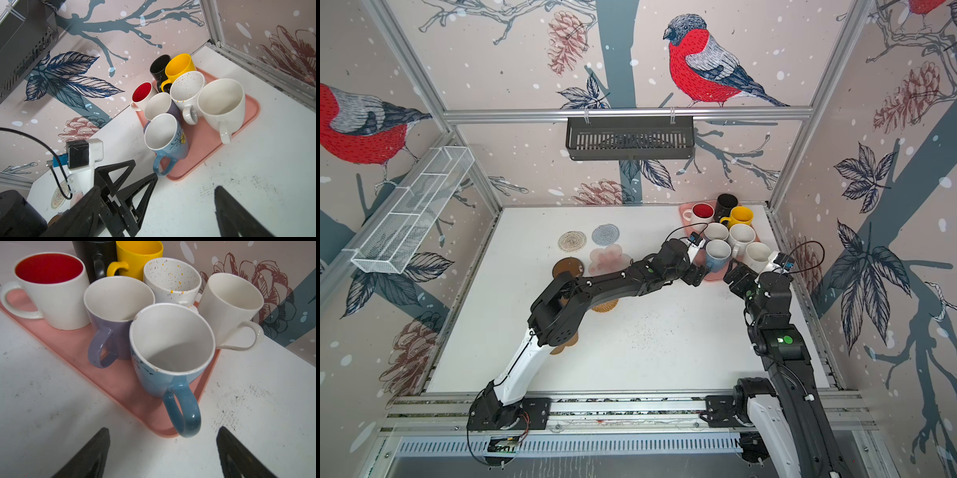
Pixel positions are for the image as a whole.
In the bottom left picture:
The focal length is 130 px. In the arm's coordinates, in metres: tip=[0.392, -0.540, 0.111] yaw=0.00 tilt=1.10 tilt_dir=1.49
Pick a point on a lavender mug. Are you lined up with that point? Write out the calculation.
Lavender mug: at (114, 323)
Where the gripper would land if it went straight down: (150, 444)
Gap right in the picture ≈ -0.050 m
Gap up in the picture ≈ 0.101 m
Picture right, in the arm's axes = (cos(yaw), sin(yaw)) = (cos(0.00), sin(0.00)) = (1.000, 0.000)
Picture up, in the arm's axes = (-sin(yaw), cos(yaw)) = (0.000, 1.000)
Move = gap right * picture right + gap up * picture up = -0.050 * (1.000, 0.000) + 0.101 * (0.000, 1.000) = (-0.050, 0.101) m
New position = tip + move = (0.392, -0.540) + (-0.050, 0.101) = (0.342, -0.439) m
Length of the move = sqrt((-0.050)^2 + 0.101^2) = 0.113 m
Lined up (within 0.02 m)? 0.113 >= 0.02, so no
